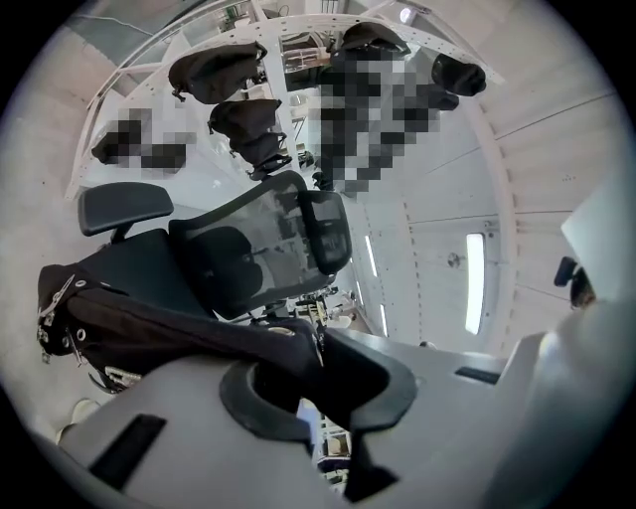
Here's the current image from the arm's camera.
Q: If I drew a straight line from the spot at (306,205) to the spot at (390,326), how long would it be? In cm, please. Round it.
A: 570cm
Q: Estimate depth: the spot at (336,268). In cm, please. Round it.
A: 64cm
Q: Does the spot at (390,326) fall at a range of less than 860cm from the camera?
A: yep
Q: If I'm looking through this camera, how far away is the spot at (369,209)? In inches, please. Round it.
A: 176in
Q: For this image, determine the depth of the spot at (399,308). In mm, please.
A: 3968mm
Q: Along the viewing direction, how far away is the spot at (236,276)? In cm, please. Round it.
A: 56cm
